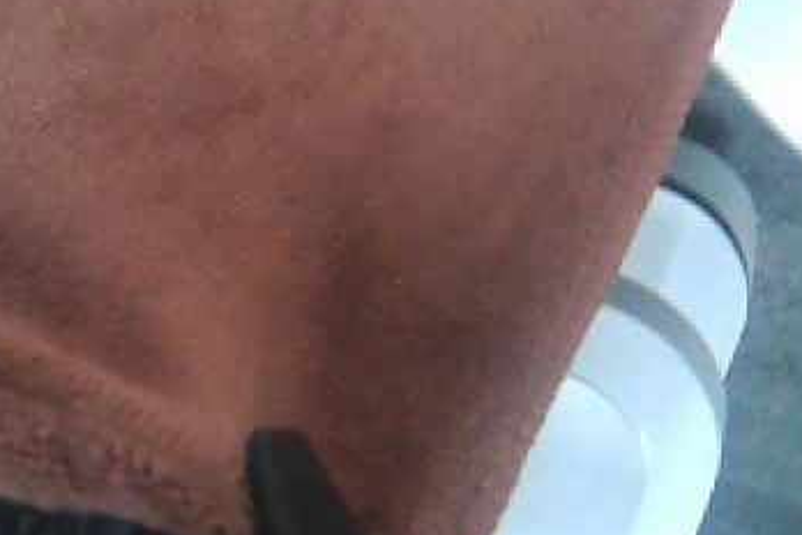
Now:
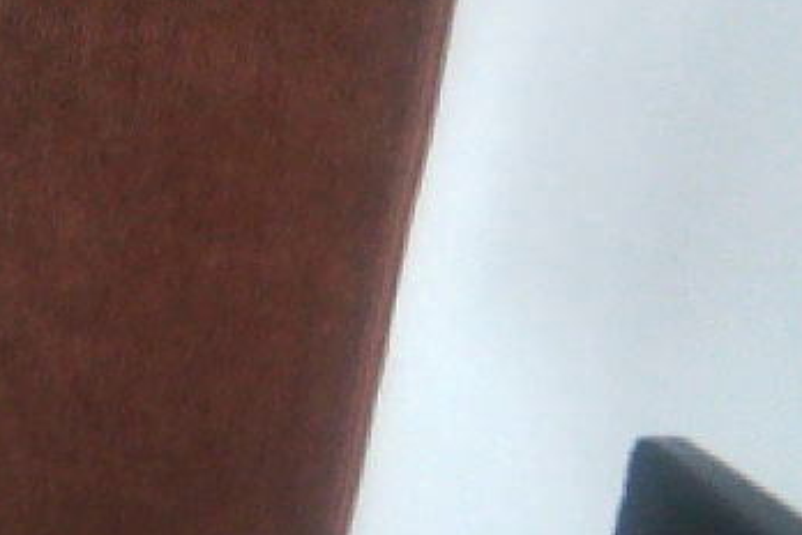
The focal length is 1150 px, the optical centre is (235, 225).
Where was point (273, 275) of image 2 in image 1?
out of view
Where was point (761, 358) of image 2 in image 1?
out of view
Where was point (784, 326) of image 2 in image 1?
out of view
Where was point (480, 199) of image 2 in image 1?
out of view
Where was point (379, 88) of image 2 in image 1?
out of view
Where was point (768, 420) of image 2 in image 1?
out of view
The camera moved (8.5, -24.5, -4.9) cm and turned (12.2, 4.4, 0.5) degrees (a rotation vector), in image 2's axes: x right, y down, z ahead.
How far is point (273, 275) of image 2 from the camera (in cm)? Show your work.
Match in image 1: out of view, so can't triangulate
Depth by eye ~ 26.9 cm
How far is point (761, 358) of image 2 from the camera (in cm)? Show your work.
Match in image 1: out of view, so can't triangulate
Depth by eye ~ 23.2 cm
